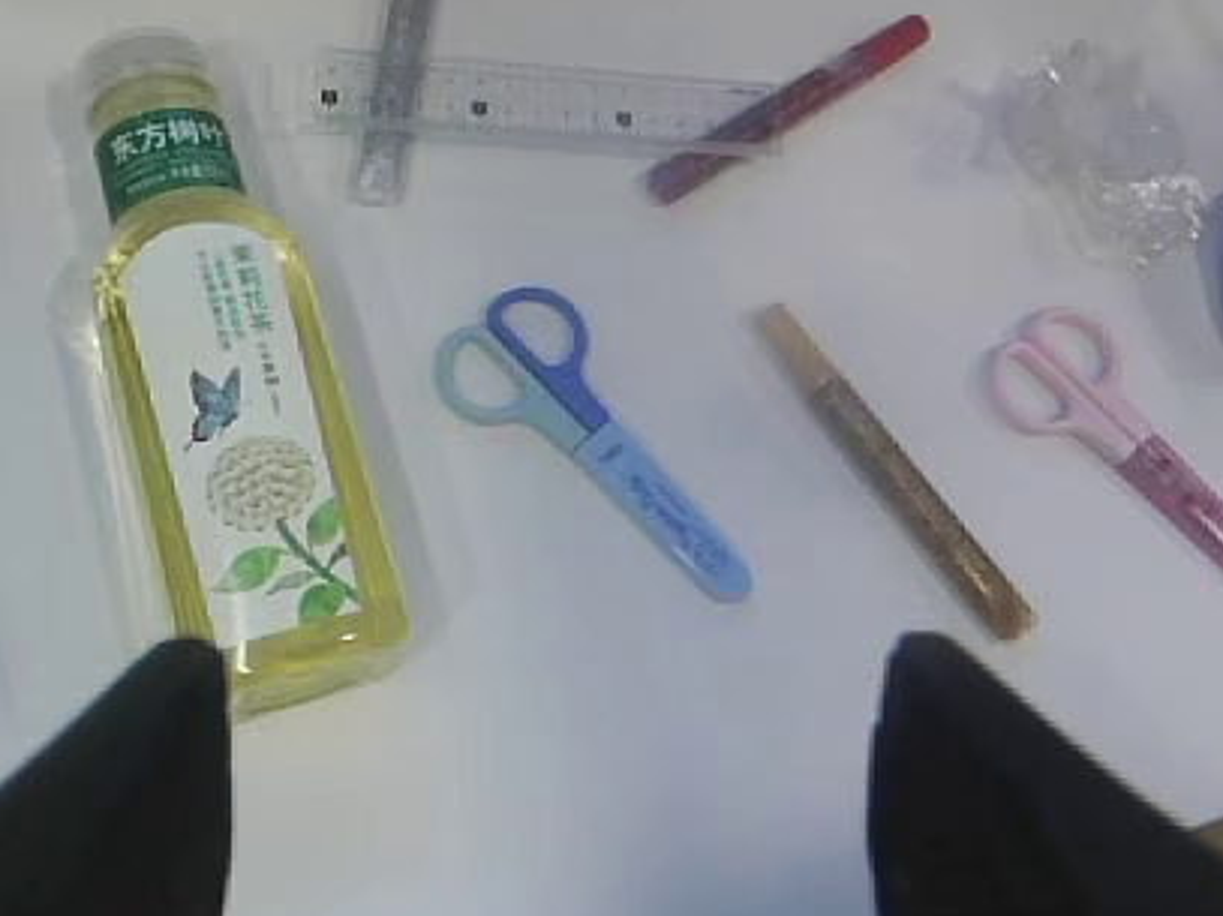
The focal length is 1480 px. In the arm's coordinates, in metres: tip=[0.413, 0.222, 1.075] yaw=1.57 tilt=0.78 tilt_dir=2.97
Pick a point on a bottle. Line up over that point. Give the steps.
Bottle: at (241, 427)
Going straight down, the gripper lands at: (341, 899)
Gap right in the picture ≈ -0.036 m
Gap up in the picture ≈ 0.113 m
Picture right, in the arm's axes = (cos(yaw), sin(yaw)) = (cos(1.57), sin(1.57)) = (0.001, 1.000)
Picture up, in the arm's axes = (-sin(yaw), cos(yaw)) = (-1.000, 0.001)
Move = gap right × picture right + gap up × picture up = -0.036 × (0.001, 1.000) + 0.113 × (-1.000, 0.001) = (-0.113, -0.036) m
Goal = tip + move = (0.413, 0.222) + (-0.113, -0.036) = (0.300, 0.186) m
Length of the move = √((-0.113)² + (-0.036)²) = 0.119 m
Lined up already (within 0.02 m)? 0.119 ≥ 0.02, so no
